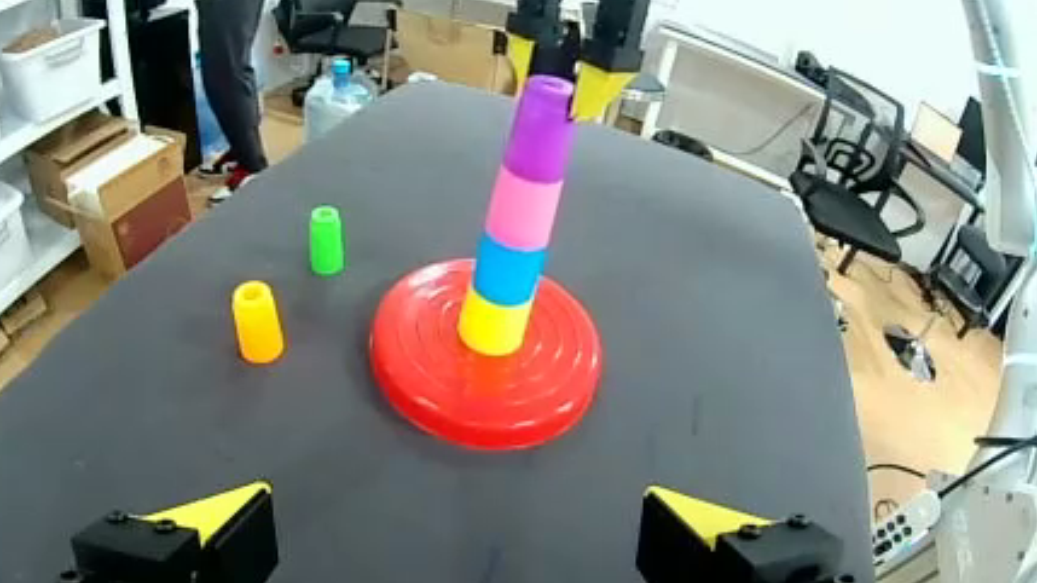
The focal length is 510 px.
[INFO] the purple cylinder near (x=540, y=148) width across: 3 cm
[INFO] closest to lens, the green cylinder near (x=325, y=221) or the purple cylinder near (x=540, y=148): The purple cylinder
